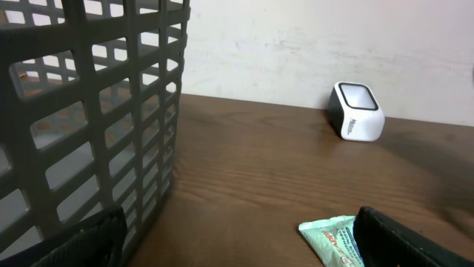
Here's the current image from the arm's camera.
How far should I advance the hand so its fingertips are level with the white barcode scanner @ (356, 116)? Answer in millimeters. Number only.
366
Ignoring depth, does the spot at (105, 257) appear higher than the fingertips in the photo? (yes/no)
No.
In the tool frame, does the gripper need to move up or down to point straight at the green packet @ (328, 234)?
down
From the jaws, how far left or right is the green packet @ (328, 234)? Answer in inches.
4.0 to the right
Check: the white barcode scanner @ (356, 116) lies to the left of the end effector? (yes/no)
No.
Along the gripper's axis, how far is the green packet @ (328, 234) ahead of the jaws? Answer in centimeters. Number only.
12.1
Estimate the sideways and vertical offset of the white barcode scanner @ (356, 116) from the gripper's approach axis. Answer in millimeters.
232 to the right, 102 down
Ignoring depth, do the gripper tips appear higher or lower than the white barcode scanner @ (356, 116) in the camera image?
Lower.
